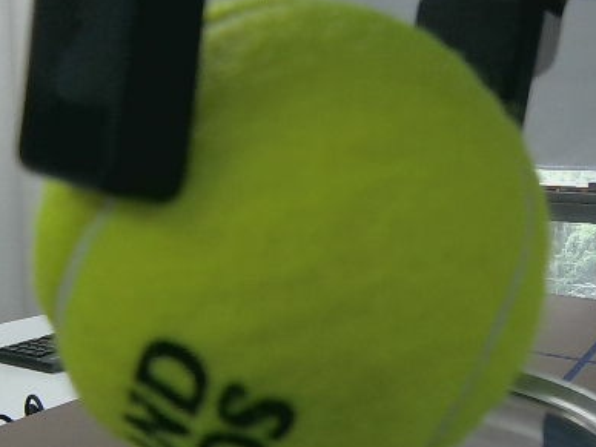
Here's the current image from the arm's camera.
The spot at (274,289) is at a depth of 118 mm.
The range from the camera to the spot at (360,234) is 116 mm.
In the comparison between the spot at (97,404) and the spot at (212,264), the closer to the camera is the spot at (212,264).
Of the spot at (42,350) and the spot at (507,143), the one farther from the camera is the spot at (42,350).
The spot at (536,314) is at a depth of 138 mm.
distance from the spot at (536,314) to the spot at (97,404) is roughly 91 mm
